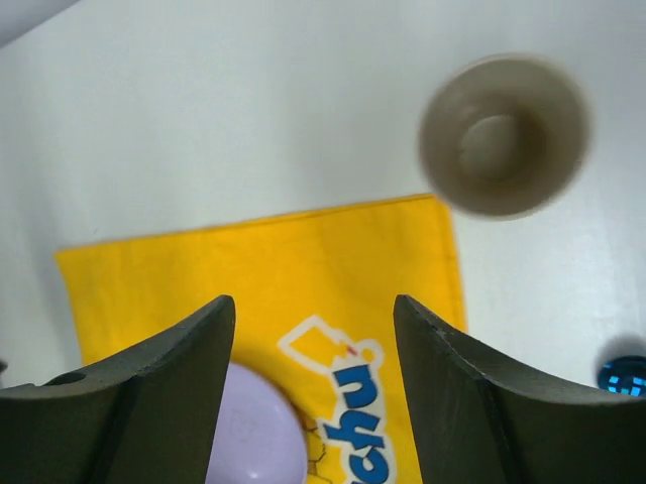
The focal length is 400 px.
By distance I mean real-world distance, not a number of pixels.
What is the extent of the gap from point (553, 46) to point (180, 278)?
43.6cm

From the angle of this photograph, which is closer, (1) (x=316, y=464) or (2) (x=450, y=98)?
(2) (x=450, y=98)

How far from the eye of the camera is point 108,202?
507 millimetres

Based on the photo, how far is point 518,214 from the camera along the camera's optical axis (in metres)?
0.201

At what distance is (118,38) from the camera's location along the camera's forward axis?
45.5cm

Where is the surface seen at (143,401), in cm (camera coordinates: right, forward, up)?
(-3.2, 7.0, -2.8)

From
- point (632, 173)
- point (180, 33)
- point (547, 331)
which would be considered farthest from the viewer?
point (180, 33)

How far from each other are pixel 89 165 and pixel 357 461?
0.488 meters

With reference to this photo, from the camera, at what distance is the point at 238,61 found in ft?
1.305

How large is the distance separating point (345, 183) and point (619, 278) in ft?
0.774

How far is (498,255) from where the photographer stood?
1.096ft

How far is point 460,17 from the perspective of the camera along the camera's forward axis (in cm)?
31.4

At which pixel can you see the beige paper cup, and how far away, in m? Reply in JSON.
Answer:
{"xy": [504, 136], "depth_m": 0.309}

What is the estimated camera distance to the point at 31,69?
1.715 ft

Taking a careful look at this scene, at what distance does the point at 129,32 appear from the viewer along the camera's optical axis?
0.447 meters

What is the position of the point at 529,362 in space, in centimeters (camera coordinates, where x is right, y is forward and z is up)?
(17.9, 33.9, -10.1)

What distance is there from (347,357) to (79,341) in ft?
1.403

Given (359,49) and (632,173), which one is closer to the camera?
(632,173)
